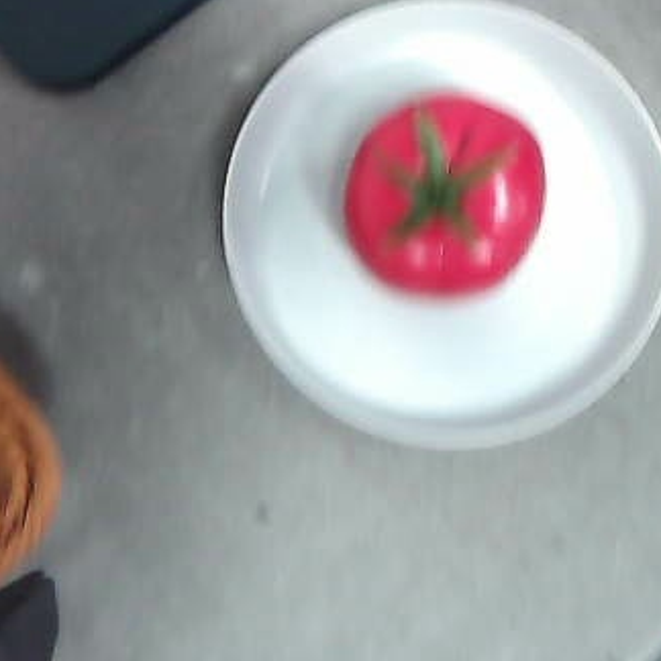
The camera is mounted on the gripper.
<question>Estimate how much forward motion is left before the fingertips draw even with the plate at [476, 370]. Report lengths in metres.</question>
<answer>0.258 metres</answer>
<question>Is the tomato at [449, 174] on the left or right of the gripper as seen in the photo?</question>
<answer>Right</answer>
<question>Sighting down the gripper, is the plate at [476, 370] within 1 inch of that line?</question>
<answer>No</answer>
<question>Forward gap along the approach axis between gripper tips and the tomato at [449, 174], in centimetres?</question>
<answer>23.7 centimetres</answer>
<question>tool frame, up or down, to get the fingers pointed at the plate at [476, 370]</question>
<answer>Down</answer>
